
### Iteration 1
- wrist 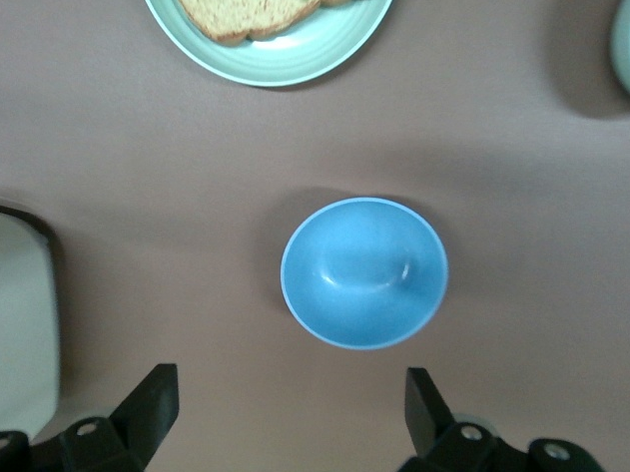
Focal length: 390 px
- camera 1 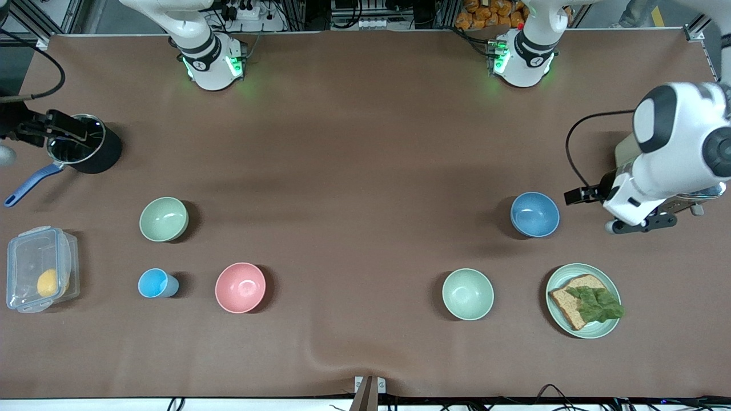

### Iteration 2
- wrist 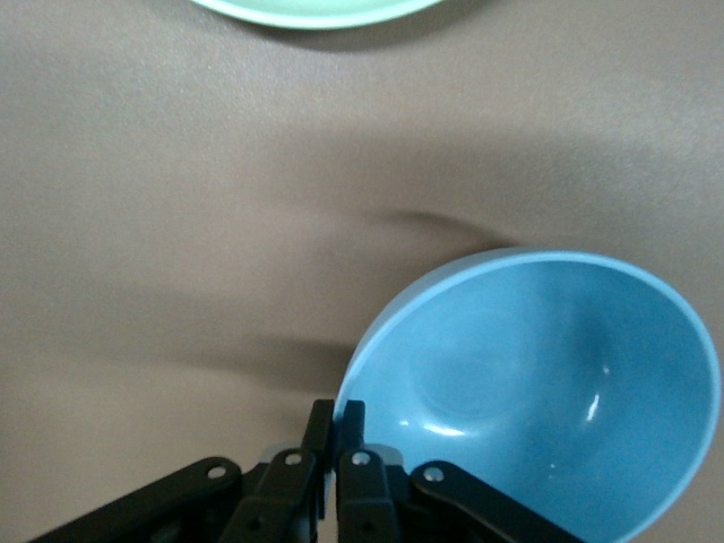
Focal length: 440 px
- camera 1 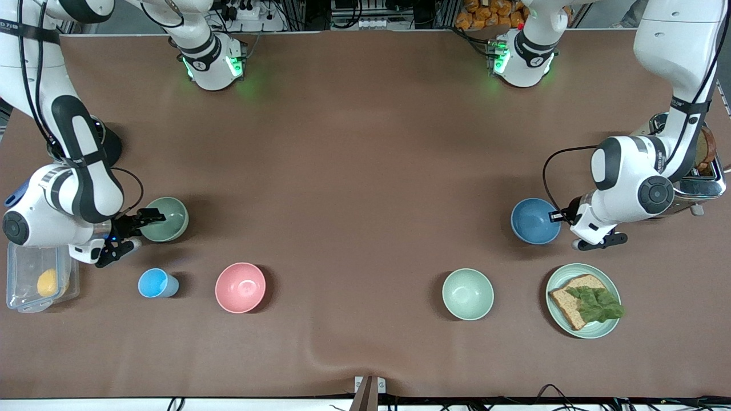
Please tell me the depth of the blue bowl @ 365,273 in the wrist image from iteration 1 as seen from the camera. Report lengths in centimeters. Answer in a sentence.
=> The camera is 36.4 cm from the blue bowl @ 365,273 in the wrist image from iteration 1.
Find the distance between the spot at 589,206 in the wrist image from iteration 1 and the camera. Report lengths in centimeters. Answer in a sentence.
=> That's 34.2 cm.
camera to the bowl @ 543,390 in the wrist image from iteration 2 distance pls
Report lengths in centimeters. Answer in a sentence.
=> It's 19.2 cm away.
